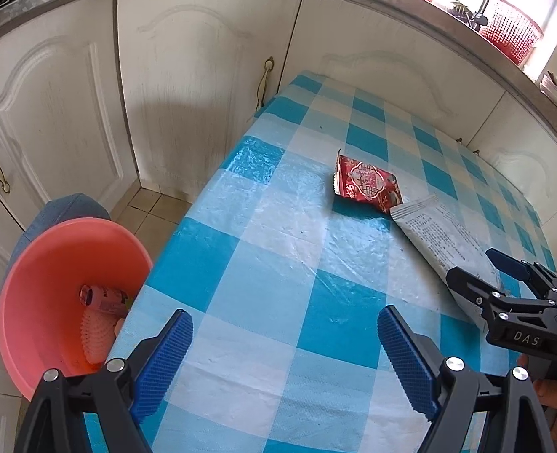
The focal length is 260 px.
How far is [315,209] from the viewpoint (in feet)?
0.671

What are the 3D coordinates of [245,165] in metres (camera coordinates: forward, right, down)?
(0.218, -0.028, -0.053)

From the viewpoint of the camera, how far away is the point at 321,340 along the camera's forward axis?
0.143 meters

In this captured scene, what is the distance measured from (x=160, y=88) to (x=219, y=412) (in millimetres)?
636

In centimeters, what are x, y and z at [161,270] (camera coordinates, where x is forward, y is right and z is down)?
(14.8, -7.3, 2.7)

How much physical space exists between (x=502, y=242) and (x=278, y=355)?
33.5 centimetres

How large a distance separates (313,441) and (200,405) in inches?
2.60

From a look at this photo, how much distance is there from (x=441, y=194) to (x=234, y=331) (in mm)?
280

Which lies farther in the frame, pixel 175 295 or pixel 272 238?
pixel 272 238

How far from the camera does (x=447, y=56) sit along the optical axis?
11.80 inches

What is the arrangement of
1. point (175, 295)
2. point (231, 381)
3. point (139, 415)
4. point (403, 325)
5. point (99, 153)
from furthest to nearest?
point (99, 153)
point (175, 295)
point (231, 381)
point (403, 325)
point (139, 415)

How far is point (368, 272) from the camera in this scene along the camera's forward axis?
0.179 meters

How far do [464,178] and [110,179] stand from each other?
2.792 ft

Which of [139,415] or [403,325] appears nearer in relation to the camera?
[139,415]

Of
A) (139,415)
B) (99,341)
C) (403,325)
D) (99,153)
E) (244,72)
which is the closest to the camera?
(139,415)

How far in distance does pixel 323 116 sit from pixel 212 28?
1.019 feet

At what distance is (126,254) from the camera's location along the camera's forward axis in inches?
10.28

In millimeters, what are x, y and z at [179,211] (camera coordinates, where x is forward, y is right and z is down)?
(868, -351, -57)

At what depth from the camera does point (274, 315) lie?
0.147m

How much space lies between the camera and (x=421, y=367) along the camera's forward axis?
2.58 inches

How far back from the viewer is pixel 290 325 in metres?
0.146

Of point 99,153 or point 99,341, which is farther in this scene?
point 99,153

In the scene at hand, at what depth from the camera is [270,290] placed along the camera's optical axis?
0.513 feet
